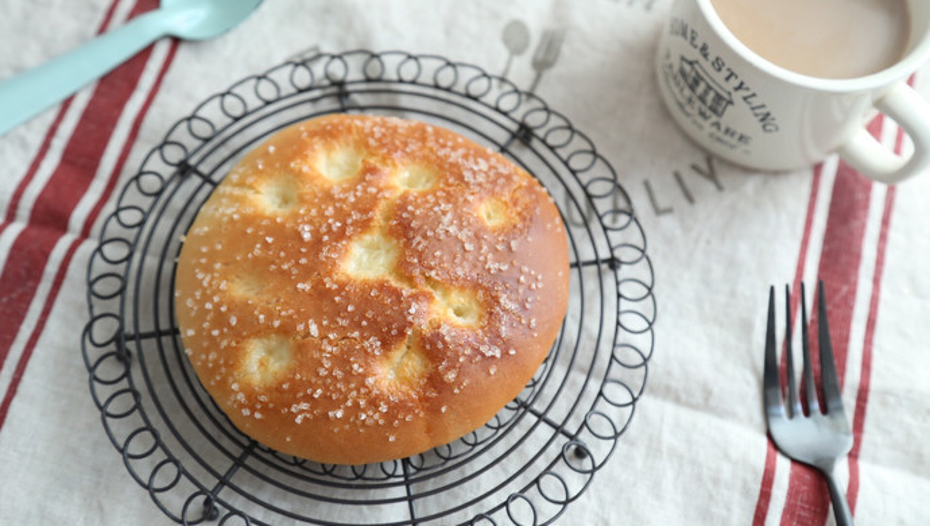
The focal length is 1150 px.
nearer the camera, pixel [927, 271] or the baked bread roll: The baked bread roll
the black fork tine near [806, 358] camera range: 39.3 centimeters
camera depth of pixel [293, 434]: 35.5 centimeters
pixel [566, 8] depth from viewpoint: 44.3 centimeters
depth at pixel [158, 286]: 39.5 centimeters
